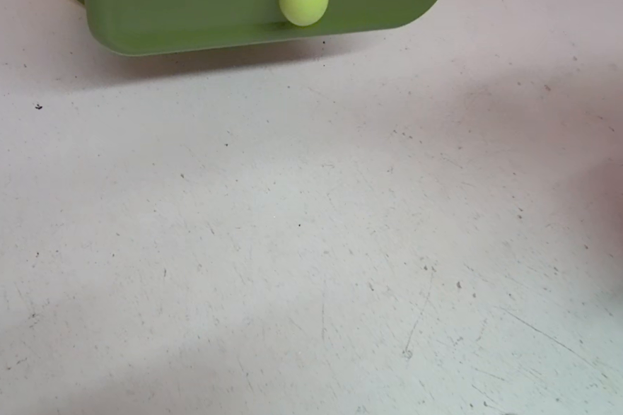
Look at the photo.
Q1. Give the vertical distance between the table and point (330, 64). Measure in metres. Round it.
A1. It's 0.00 m up.

